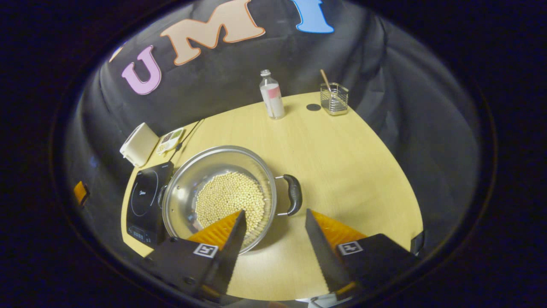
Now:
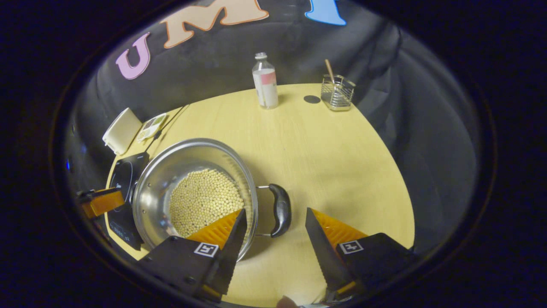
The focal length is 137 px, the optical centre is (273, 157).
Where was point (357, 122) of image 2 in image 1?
[356, 124]
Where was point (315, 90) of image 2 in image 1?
[315, 99]
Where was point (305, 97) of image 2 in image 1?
[307, 106]
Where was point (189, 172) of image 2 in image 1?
[214, 176]
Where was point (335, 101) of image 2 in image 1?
[333, 106]
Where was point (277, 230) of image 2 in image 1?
[293, 208]
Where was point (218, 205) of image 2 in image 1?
[241, 200]
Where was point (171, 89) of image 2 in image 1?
[186, 105]
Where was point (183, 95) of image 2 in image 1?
[197, 110]
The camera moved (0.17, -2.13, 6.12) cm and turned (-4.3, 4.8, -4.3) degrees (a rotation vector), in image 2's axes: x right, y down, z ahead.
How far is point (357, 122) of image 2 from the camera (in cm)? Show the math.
Same point in image 1: (356, 124)
Lens distortion: too large to triangulate
Depth by eye ≈ 33.7 cm
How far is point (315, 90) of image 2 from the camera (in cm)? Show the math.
Same point in image 1: (315, 99)
Lens distortion: too large to triangulate
Depth by eye ≈ 45.3 cm
